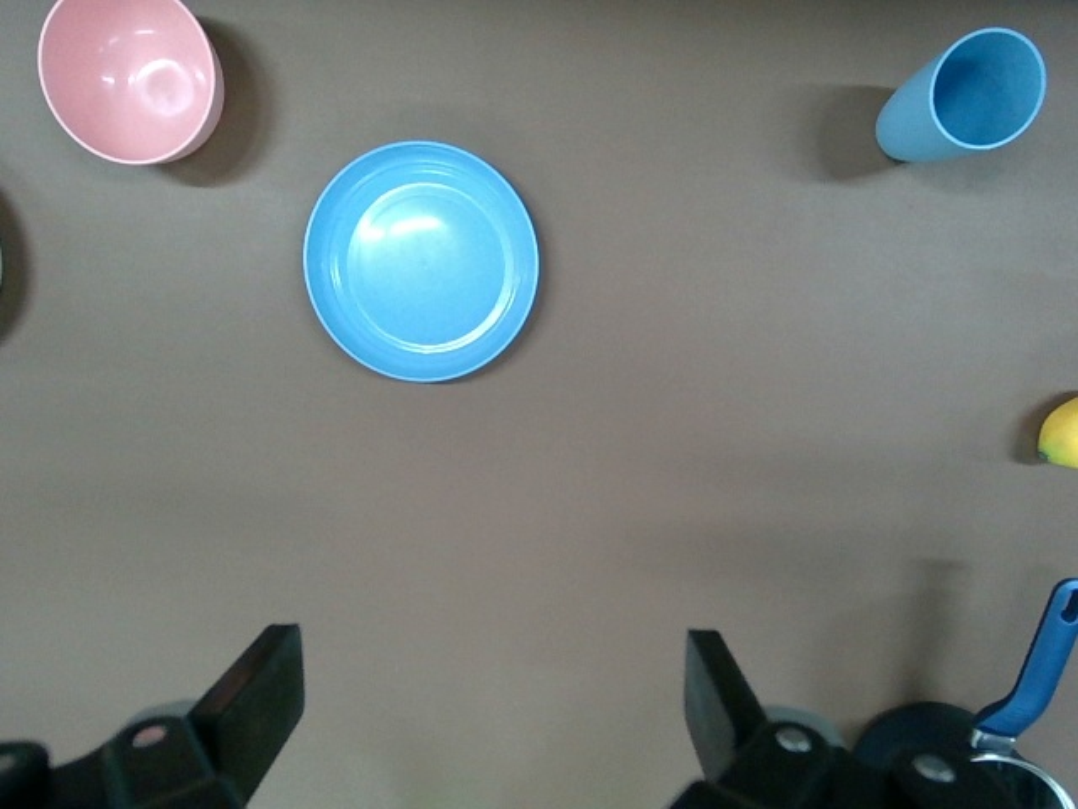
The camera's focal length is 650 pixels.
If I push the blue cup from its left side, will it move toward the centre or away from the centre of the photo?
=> Away from the centre.
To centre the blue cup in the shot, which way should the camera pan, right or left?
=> Right.
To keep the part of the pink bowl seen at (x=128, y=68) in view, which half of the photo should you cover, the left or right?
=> Right.
